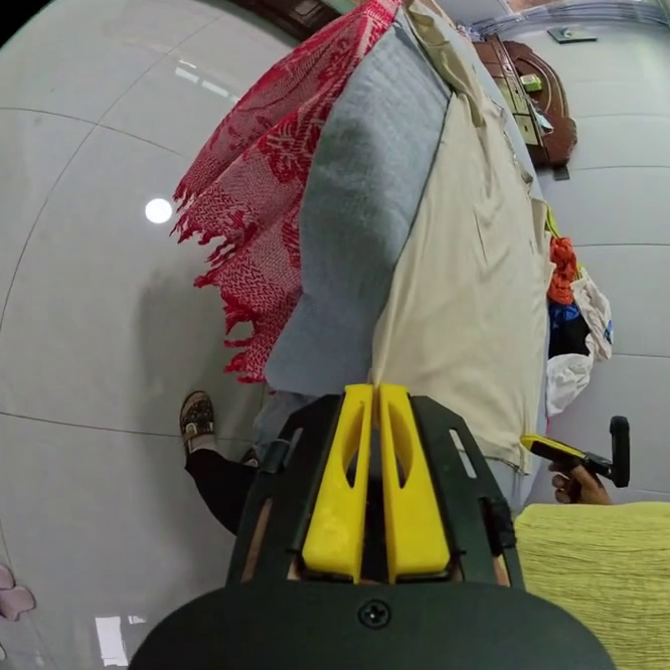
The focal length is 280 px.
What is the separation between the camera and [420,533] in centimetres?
5.7

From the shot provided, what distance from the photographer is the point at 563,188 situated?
134.5cm

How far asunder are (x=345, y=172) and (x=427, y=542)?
213 millimetres

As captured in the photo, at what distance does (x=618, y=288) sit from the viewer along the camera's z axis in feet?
3.34

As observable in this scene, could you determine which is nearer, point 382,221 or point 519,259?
point 382,221

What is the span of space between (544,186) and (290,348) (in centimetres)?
209.9

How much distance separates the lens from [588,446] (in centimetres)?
96.0

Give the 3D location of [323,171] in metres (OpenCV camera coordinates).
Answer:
(-0.011, -0.119, 0.193)

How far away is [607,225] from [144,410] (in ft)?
7.74

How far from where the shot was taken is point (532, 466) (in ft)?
2.07

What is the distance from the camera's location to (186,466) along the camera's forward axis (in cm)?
77.2

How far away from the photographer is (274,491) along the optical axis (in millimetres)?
72

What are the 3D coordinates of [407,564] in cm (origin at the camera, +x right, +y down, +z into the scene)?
(1.6, 5.2, 4.9)

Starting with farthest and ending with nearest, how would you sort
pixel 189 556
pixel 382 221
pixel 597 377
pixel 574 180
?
pixel 574 180
pixel 597 377
pixel 189 556
pixel 382 221

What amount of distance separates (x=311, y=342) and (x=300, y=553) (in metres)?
0.21

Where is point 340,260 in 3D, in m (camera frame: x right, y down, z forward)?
(0.003, -0.057, 0.215)

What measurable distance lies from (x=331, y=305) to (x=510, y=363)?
0.39m

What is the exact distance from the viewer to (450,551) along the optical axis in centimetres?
5.1

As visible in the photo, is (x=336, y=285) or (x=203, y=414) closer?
(x=336, y=285)

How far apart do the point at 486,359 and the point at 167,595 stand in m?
1.29

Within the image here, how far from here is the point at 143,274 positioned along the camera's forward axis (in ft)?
2.88

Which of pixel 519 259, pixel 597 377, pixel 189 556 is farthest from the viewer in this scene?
pixel 597 377
